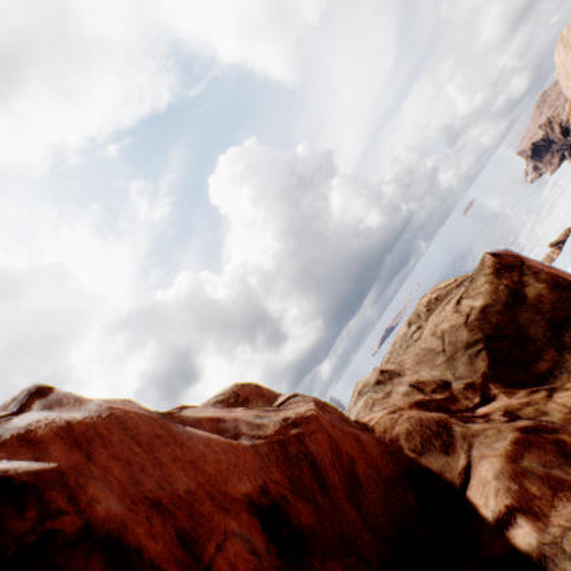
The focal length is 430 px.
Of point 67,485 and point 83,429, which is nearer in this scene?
point 67,485

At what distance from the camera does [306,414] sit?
835 cm

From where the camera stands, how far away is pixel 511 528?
17.1 ft

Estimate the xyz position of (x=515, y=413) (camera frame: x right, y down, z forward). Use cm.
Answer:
(456, 250, 838)

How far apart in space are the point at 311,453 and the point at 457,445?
2.56 meters

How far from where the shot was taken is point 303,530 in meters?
5.84

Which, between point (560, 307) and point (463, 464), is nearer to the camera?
point (463, 464)

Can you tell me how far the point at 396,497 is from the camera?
7256 millimetres

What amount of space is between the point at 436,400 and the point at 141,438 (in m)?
7.24

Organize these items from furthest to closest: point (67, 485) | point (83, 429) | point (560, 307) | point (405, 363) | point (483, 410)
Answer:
1. point (405, 363)
2. point (560, 307)
3. point (483, 410)
4. point (83, 429)
5. point (67, 485)

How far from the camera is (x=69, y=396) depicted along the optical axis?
628 centimetres

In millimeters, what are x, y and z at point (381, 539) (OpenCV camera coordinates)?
(1445, 3706, 6556)

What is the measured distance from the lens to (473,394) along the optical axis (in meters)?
10.0

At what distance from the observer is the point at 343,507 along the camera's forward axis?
6.64 m

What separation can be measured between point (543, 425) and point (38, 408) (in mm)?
7499

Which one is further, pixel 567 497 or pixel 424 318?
pixel 424 318

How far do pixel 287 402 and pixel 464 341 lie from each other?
4.95 m

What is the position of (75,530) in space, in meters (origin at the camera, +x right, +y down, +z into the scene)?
(-1.64, 1.92, 3.71)

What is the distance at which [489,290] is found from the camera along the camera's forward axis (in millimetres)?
11480

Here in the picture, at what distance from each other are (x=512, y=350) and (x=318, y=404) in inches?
190

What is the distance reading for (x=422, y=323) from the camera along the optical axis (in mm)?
16193

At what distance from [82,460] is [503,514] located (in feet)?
16.2

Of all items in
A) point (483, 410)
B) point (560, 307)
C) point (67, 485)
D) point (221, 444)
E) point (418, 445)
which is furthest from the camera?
point (560, 307)
